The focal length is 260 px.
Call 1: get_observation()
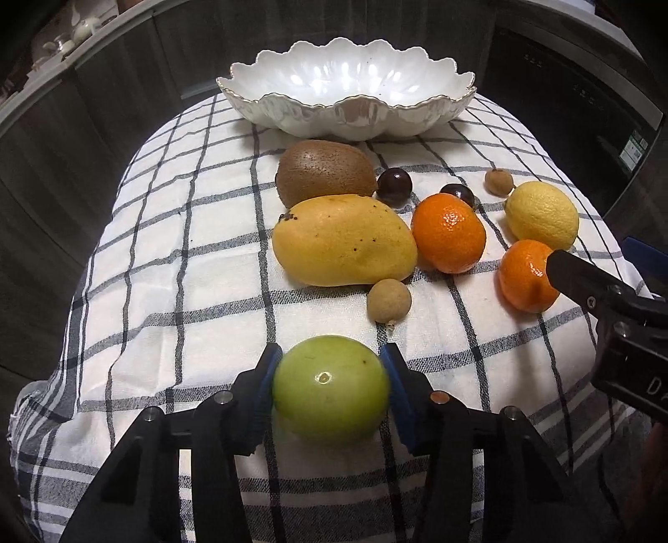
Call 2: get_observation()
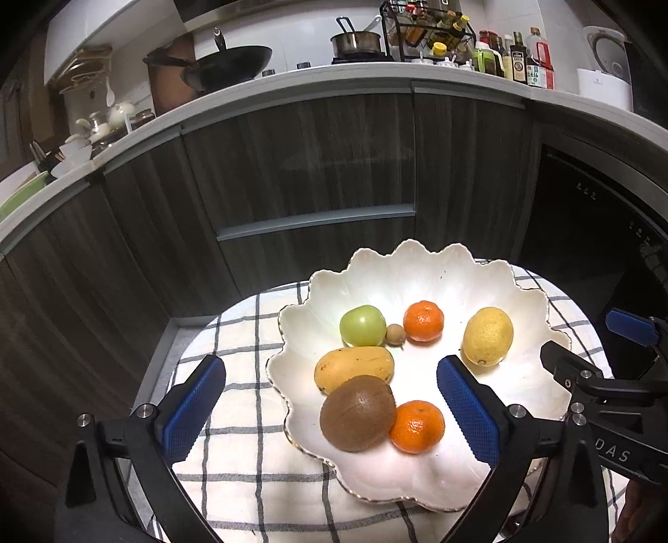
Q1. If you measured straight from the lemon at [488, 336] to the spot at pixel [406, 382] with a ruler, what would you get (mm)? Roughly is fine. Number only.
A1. 93

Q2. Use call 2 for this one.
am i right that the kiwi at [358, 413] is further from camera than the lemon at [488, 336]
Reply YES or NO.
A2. NO.

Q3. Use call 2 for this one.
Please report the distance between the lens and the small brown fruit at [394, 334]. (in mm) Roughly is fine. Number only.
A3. 262

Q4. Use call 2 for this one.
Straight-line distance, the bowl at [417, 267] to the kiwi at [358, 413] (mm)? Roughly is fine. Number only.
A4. 204

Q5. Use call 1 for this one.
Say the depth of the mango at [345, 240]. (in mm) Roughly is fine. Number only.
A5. 121

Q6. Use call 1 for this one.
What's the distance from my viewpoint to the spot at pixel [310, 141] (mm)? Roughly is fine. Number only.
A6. 146

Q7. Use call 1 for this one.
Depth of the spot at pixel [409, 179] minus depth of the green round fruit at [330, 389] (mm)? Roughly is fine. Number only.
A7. 83

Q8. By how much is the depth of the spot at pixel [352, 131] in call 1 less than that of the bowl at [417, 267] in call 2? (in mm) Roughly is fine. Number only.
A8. 134

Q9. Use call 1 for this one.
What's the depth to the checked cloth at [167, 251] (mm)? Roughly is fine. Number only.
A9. 166

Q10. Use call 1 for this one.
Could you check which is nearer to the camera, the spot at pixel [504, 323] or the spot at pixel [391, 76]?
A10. spot at pixel [504, 323]

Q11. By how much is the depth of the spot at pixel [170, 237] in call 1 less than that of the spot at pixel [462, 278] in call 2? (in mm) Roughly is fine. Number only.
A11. 118

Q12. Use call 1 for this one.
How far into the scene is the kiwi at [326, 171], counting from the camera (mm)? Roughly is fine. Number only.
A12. 137

